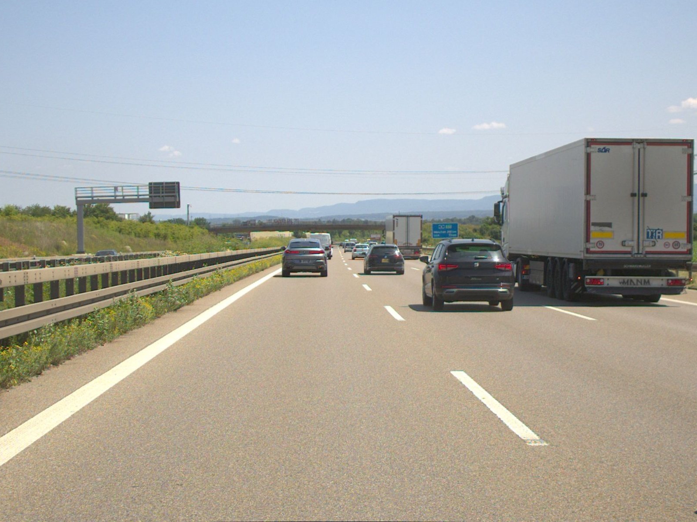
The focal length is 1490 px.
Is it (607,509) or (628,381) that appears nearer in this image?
(607,509)

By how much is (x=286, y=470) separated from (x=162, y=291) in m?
21.0

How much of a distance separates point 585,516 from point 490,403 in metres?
5.83

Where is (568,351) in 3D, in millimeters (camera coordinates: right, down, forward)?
(3037, 1247, 20641)

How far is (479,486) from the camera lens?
9.38 m

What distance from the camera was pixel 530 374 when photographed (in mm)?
17301

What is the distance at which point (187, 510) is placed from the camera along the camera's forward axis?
862 centimetres

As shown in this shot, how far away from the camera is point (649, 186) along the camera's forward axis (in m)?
34.4

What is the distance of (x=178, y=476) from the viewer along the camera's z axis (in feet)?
32.0

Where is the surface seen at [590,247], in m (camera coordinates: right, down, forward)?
(5.87, -0.32, 36.34)

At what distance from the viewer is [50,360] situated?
54.5 ft

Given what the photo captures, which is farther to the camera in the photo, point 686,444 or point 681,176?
point 681,176

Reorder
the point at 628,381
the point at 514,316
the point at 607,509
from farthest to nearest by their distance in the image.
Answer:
the point at 514,316 > the point at 628,381 > the point at 607,509

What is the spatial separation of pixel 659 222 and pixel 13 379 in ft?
73.9

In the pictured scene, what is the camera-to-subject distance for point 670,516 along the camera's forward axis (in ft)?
27.6

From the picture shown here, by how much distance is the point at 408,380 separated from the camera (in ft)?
54.1

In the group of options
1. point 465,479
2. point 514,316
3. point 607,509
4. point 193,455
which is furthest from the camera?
point 514,316

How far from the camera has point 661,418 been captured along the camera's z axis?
13.1m

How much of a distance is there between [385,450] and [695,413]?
3805 millimetres

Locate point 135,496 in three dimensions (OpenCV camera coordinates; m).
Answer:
(-1.31, 1.43, 9.12)

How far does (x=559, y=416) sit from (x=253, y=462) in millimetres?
3761

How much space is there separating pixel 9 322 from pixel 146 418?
12.2 ft

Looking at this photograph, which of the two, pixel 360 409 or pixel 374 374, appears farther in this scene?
pixel 374 374
